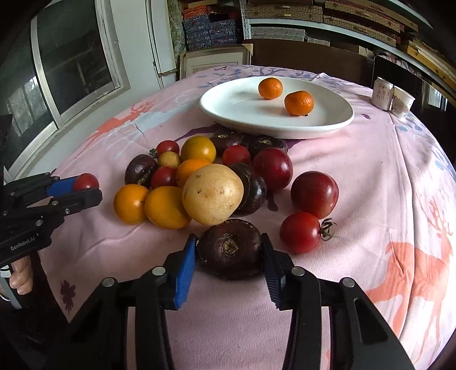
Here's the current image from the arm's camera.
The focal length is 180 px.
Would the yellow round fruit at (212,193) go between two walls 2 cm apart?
No.

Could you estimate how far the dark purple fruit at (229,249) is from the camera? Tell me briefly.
Depth: 10.7 cm.

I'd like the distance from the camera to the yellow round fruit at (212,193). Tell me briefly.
Looks like 10.5 cm.

